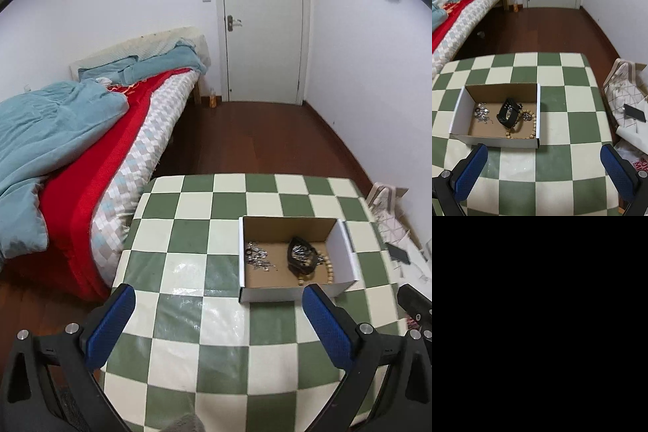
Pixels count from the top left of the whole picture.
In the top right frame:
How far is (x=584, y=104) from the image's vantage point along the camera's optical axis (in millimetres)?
334

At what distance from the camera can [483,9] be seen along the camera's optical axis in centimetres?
82.4

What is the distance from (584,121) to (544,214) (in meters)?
0.229

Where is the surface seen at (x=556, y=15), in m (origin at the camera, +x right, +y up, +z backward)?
(0.221, 1.292, -1.574)

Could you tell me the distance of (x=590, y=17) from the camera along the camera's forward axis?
1458mm

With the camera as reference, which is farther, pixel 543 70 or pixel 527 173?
pixel 543 70

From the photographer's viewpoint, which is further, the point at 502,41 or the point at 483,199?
the point at 502,41

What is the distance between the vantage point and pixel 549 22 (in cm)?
143.9

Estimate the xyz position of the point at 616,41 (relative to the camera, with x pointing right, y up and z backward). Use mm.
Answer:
(709, 617, -1007)

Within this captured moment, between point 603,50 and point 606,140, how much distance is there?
3.958ft

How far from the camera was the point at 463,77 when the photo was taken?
388mm

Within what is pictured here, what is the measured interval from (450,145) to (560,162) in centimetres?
26.9

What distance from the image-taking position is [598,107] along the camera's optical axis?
328mm

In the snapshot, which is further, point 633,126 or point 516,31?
point 516,31

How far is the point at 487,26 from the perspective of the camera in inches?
56.45

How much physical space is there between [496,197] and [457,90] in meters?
0.320

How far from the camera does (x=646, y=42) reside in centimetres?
62.3

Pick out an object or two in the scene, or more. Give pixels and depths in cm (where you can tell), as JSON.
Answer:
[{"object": "wooden bead bracelet", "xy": [533, 126]}, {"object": "open cardboard box", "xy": [461, 106], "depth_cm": 26.5}, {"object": "black watch band", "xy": [507, 112]}, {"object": "black phone", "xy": [634, 113], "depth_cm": 57.5}, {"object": "green-and-cream checkered table", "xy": [553, 176], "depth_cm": 24.9}, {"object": "bag", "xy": [622, 84], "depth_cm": 66.8}]
